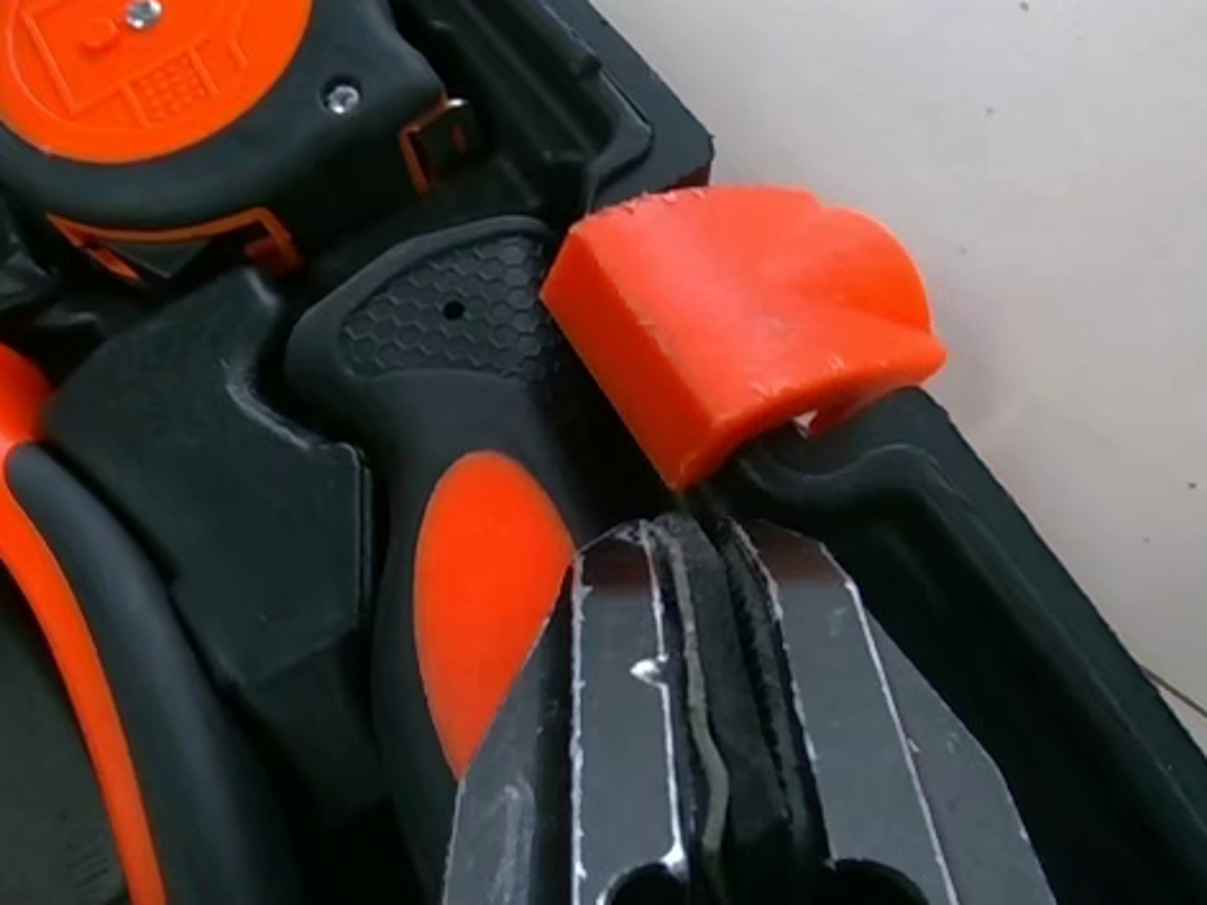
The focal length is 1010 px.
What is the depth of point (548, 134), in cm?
13.1
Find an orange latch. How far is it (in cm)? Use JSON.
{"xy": [740, 320], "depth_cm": 10.3}
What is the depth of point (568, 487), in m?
0.107
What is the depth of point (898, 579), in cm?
10.3
